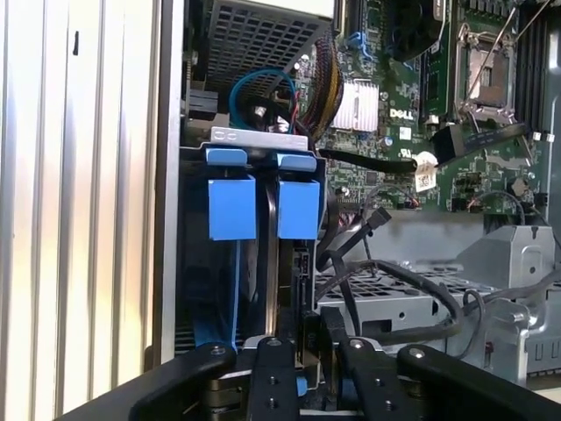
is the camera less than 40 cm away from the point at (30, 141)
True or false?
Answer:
true
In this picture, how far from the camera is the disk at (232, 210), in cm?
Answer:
15.0
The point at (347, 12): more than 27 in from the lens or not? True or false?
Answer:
false
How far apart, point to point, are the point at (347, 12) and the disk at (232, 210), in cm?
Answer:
25.4
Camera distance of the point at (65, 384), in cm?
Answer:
27.7
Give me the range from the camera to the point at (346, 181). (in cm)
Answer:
31.5
